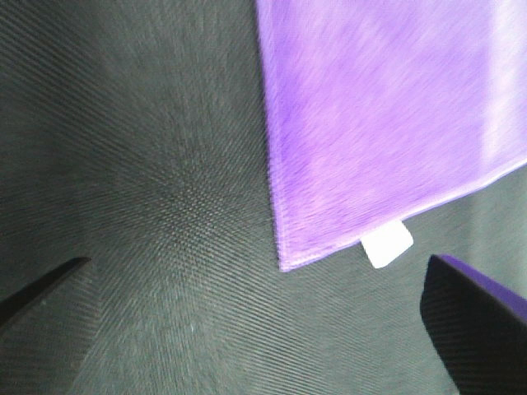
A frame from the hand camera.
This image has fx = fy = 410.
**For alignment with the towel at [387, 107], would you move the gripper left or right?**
right

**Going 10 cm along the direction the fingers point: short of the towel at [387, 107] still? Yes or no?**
no

